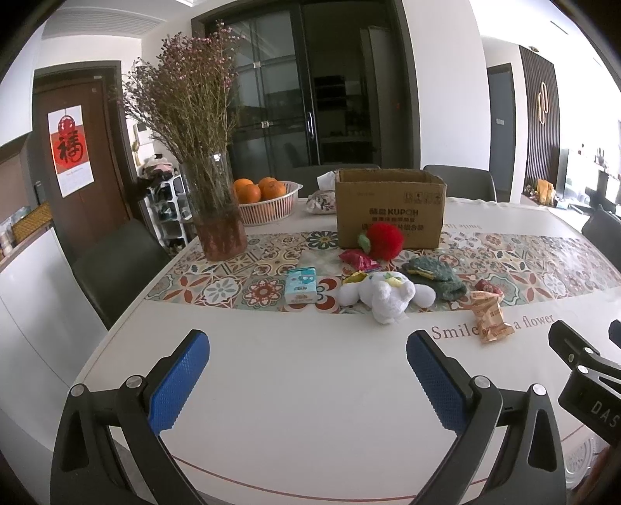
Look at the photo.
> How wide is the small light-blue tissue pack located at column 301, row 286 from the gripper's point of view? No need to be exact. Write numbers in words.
Two inches
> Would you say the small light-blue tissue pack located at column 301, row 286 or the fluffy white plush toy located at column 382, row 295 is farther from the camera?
The small light-blue tissue pack
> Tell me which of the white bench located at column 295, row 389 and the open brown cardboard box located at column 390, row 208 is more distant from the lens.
The open brown cardboard box
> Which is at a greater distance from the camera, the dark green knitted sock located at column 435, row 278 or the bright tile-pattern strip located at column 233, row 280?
The bright tile-pattern strip
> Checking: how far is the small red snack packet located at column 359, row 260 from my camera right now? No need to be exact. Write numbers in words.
Eighteen inches
